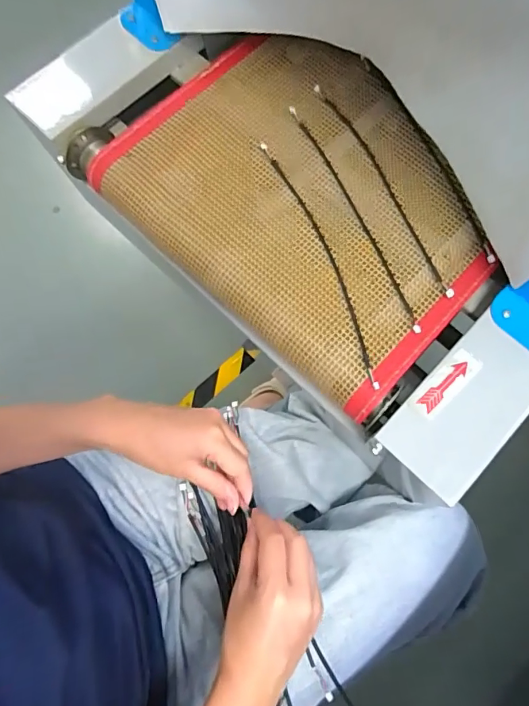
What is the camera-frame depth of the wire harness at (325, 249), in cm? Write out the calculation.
Opposite edges: (262, 141), (378, 386)
Actual size parallel to the image plane ≈ 26.6 cm
Apparent size = sqrt((378 - 262)^2 + (386 - 141)^2) = 271 px
Focal length ≈ 450 px
Depth = focal length * actual size / apparent size = 450 * 26.6 / 271 = 44.2 cm
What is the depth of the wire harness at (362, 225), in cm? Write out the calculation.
Opposite edges: (293, 106), (420, 330)
Actual size parallel to the image plane ≈ 26.1 cm
Apparent size = sqrt((420 - 293)^2 + (330 - 106)^2) = 257 px
Depth = focal length * actual size / apparent size = 450 * 26.1 / 257 = 45.7 cm
